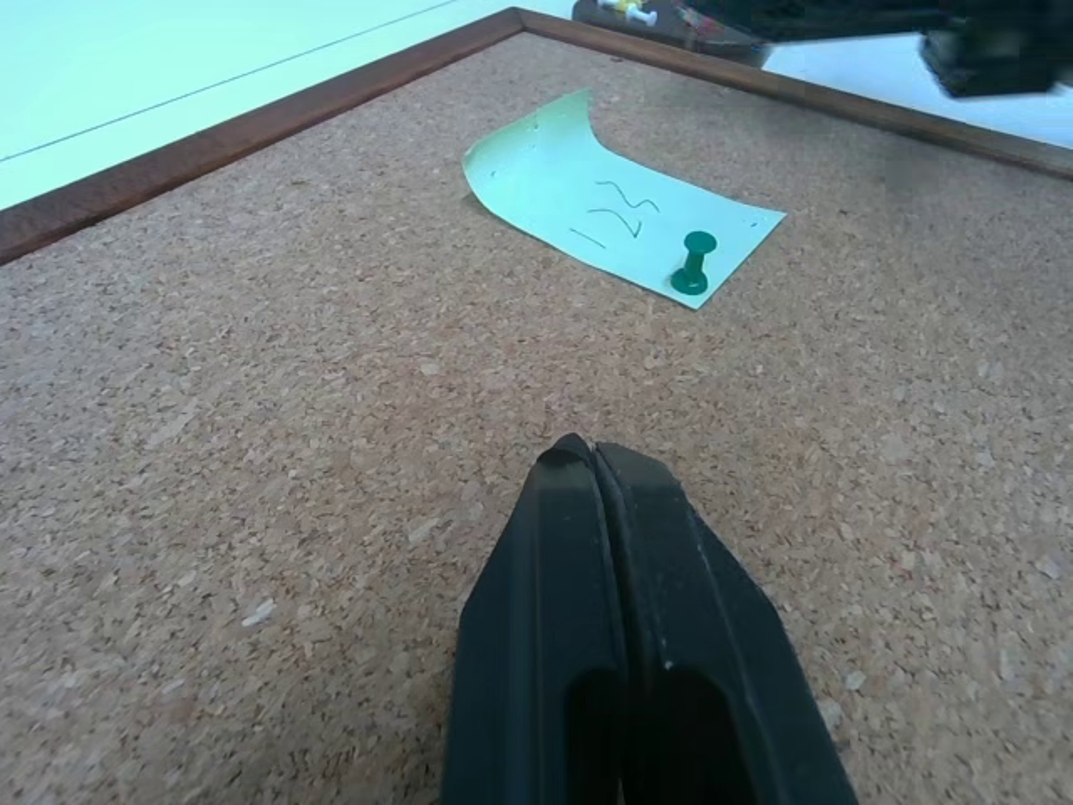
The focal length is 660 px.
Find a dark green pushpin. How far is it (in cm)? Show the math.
Location: (691, 267)
Edges: (685, 293), (706, 233)
Apparent size = sqrt((706 - 685)**2 + (293 - 233)**2) = 64 px
Actual size ~ 1.5 cm
Depth = focal length * actual size / apparent size = 660 * 1.5 / 64 = 15.5 cm
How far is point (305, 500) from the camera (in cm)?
10.6
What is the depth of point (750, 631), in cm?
6.5
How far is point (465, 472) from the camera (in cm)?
11.2
